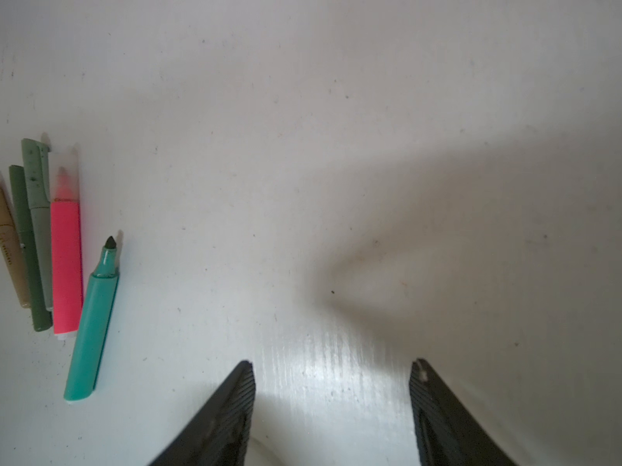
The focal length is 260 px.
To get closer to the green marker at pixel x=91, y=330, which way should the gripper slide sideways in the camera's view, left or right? left
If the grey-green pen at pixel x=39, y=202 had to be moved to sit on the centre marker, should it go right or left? right
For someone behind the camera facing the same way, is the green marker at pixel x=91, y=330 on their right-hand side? no
